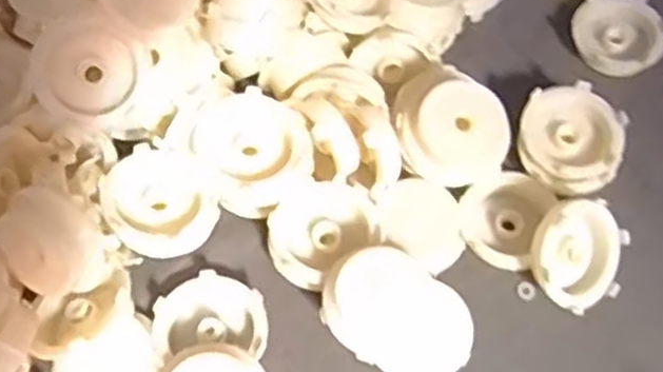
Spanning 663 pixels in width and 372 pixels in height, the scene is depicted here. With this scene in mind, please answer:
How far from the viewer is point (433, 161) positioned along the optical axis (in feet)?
1.305

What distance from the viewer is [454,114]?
0.392m

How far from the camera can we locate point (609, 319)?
0.396 metres

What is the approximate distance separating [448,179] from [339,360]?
0.356ft

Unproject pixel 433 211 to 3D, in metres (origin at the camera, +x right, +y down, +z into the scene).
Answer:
(0.054, 0.013, 0.413)

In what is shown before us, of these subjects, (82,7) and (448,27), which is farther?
(448,27)

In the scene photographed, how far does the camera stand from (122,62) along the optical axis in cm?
39.6

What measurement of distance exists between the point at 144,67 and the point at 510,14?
0.228m

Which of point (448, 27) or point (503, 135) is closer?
point (503, 135)

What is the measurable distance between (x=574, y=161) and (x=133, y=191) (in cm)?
23.3

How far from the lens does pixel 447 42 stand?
0.460 m

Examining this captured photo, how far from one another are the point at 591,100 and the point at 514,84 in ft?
0.180

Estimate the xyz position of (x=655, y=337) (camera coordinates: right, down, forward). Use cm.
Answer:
(16.3, 7.6, 39.1)

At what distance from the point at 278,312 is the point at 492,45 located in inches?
8.25

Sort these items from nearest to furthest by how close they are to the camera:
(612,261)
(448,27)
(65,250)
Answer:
(65,250) → (612,261) → (448,27)

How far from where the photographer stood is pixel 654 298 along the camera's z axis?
0.402 m

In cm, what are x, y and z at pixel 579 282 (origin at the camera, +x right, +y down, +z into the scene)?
(12.9, 5.0, 40.7)

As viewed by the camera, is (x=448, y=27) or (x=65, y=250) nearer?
(x=65, y=250)

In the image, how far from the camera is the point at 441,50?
461mm

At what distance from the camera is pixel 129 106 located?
0.400m

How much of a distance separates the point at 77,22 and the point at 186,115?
0.066 meters

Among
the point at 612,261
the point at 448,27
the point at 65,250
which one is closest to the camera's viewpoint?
the point at 65,250

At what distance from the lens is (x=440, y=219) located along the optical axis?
0.413 m
